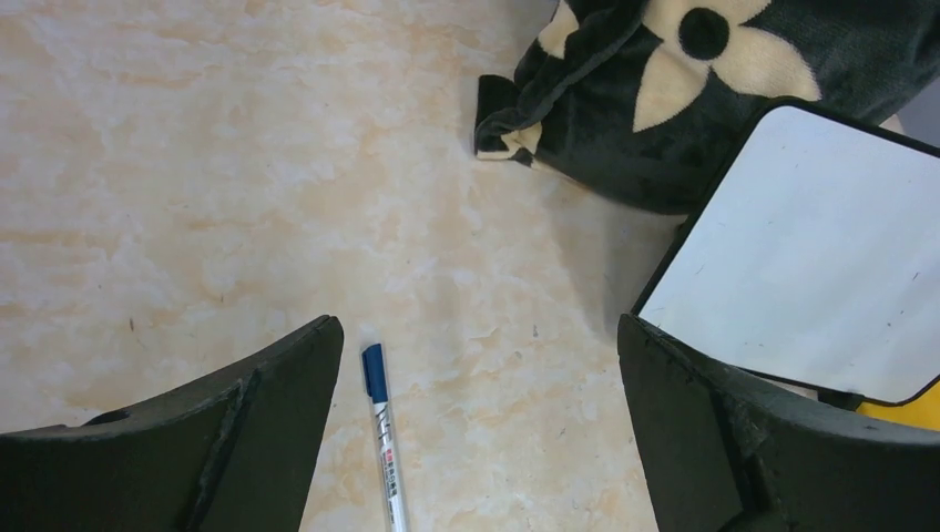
Question: In a list sorted by decreasing x-coordinate, would an object exactly at the image centre come after or before the whiteboard at (794, 293)?
Answer: after

Question: Ignoring the half of the frame that the part of the whiteboard at (794, 293) is missing from, which half remains to look at, right or left?
Answer: right

